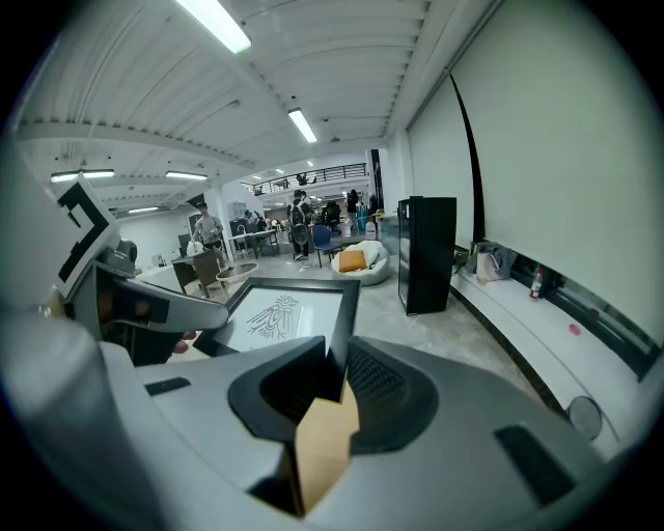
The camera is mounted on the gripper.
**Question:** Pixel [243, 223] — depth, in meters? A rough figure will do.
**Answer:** ~4.69 m.

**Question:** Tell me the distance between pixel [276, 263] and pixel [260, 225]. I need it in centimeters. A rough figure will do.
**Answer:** ~209 cm.

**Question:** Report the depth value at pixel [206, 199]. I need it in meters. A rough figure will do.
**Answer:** ~4.50 m.

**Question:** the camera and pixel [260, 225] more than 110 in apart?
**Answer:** Yes.

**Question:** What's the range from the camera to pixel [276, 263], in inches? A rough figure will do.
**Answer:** ~143 in.

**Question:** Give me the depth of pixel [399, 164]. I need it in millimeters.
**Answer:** ~2688 mm.

